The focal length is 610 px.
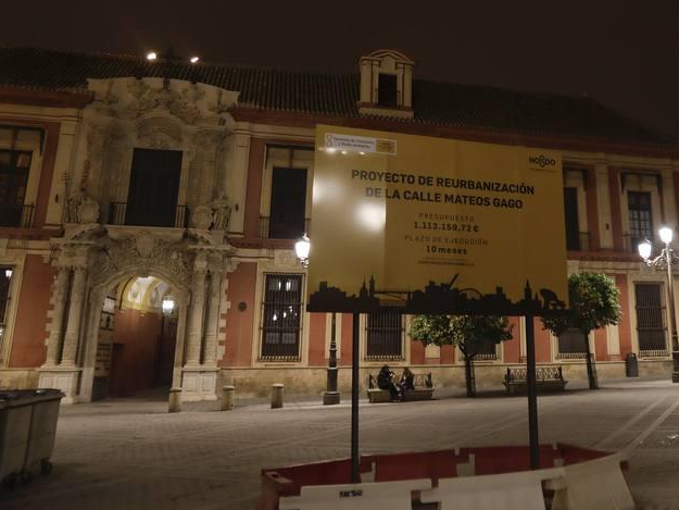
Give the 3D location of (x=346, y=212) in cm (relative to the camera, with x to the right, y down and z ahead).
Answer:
(11, -42, 595)

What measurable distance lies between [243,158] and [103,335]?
7.95 meters

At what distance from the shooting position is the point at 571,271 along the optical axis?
2393 centimetres

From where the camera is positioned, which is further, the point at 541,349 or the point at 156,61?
the point at 156,61

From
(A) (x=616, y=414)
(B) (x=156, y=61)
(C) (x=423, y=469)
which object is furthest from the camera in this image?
(B) (x=156, y=61)

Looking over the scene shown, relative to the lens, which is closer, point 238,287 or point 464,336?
point 464,336

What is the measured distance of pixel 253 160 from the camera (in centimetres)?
2496

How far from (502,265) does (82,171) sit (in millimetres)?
21518

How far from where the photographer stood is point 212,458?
10.5 meters

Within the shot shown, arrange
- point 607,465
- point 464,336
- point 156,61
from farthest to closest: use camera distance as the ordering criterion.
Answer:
point 156,61, point 464,336, point 607,465

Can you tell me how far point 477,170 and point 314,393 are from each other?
18.4 meters

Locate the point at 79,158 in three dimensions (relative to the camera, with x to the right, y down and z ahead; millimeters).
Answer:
(-9148, -3740, 24592)

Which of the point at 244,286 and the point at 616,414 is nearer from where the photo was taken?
the point at 616,414

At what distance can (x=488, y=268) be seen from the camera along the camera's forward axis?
6.02 meters

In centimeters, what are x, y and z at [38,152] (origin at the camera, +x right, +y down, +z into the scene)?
(-1071, -399, 2508)

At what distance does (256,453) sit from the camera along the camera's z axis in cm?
1067

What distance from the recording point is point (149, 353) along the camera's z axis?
29.9 m

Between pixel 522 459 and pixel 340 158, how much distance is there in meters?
3.75

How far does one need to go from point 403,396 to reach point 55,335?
11.8m

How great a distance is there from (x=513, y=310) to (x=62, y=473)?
23.2ft

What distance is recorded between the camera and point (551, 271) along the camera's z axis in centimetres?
614

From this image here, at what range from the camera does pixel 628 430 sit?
10511mm

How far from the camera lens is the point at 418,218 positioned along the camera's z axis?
599cm
